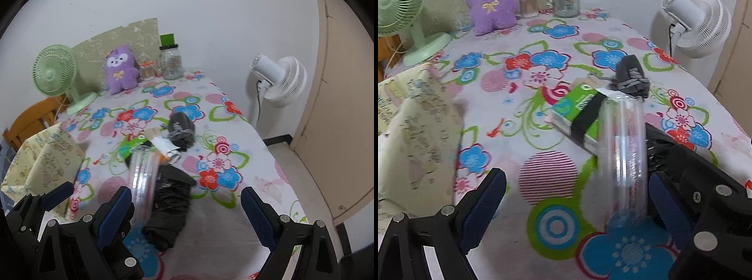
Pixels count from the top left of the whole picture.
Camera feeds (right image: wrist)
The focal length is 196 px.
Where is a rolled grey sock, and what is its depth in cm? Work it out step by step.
Pixel: (631, 76)
Endpoints: (615, 70), (649, 81)
Size in the image = √((649 - 615)² + (81 - 70)²) = 36 px
Actual size ≈ 4.4 cm
Depth = focal length × actual size / size in the image = 196 × 4.4 / 36 = 24.0 cm
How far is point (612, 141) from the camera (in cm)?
15.3
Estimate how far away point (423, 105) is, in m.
0.134
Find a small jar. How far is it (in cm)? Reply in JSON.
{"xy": [528, 3], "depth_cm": 48.7}
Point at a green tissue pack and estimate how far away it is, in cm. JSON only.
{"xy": [579, 110], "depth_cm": 19.2}
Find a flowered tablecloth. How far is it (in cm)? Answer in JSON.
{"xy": [543, 252], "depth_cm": 12.9}
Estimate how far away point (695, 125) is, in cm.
22.0
